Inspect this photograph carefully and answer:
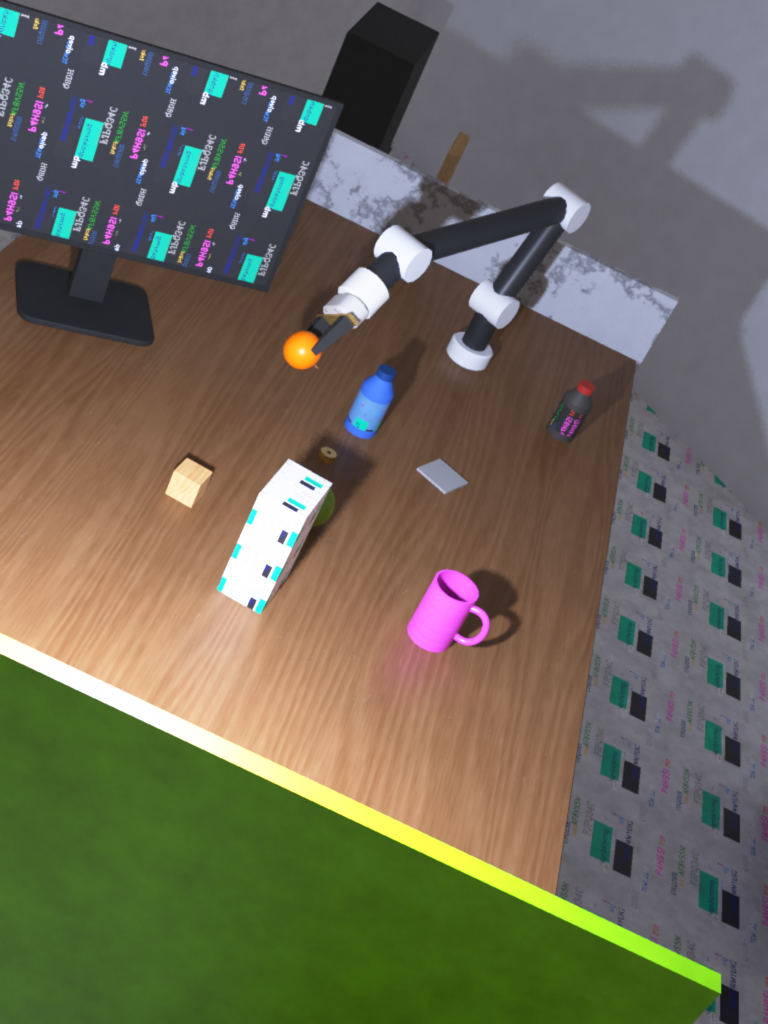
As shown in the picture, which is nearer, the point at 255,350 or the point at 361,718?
the point at 361,718

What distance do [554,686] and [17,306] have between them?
3.314 feet

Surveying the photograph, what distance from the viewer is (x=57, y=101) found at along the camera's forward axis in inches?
81.12

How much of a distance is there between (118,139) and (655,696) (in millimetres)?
2143

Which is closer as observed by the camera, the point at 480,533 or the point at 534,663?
the point at 534,663

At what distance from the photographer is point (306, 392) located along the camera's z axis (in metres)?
2.37

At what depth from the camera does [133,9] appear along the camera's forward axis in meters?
5.00

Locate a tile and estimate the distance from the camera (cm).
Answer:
[442, 476], 232.6 cm

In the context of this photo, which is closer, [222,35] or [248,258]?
[248,258]

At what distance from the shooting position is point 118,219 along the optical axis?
220.6 cm

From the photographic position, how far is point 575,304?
2.94 meters

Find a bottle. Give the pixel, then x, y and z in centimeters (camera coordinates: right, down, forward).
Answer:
(571, 412), at (33.6, -17.8, 254.5)

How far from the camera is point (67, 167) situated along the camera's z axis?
213.1 cm

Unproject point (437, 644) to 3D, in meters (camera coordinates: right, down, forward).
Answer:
(0.074, 0.184, 1.970)

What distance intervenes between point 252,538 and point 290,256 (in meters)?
1.02

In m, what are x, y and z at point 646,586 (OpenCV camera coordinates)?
(0.744, 0.211, 4.029)

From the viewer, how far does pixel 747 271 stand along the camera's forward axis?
14.952ft

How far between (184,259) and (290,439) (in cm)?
34.0

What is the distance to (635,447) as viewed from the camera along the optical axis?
4642 millimetres
